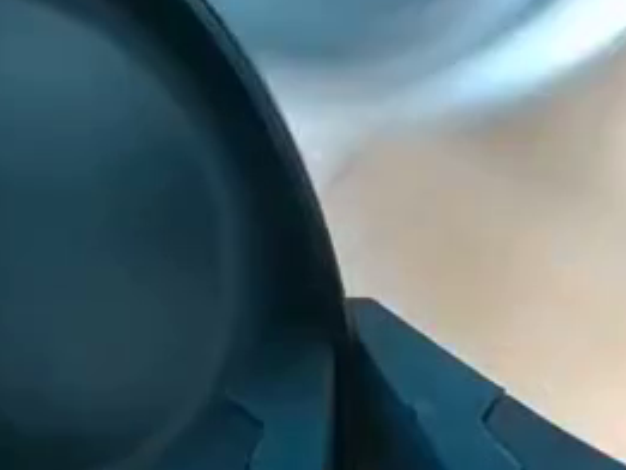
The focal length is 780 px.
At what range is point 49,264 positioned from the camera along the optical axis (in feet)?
0.463

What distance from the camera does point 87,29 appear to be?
0.430 ft

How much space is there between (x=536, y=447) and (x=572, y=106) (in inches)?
8.22

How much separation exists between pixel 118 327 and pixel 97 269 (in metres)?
0.011

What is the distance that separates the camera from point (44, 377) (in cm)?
14.5

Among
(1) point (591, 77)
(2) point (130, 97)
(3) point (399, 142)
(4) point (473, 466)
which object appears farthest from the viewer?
(3) point (399, 142)

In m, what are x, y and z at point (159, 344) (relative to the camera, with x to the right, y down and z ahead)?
(-0.028, 0.020, 0.141)

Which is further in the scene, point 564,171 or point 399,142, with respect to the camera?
point 399,142

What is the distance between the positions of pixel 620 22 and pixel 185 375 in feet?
0.587

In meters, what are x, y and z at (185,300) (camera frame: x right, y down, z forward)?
(-0.023, 0.012, 0.139)

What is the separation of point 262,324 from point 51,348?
0.041 m

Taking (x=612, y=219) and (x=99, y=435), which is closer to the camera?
(x=99, y=435)

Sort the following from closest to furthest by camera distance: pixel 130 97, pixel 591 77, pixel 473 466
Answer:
pixel 473 466 → pixel 130 97 → pixel 591 77

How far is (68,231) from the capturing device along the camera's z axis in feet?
0.458

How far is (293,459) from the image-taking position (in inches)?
2.50

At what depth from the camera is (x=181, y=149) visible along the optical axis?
13.4 centimetres

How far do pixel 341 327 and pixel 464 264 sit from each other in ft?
0.628

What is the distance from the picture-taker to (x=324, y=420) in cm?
7.1

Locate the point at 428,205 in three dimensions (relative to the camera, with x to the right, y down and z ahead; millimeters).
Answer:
(41, -11, 283)

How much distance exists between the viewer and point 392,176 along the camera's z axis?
0.289 metres

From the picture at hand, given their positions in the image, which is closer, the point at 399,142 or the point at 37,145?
the point at 37,145

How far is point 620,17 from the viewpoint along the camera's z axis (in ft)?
0.791
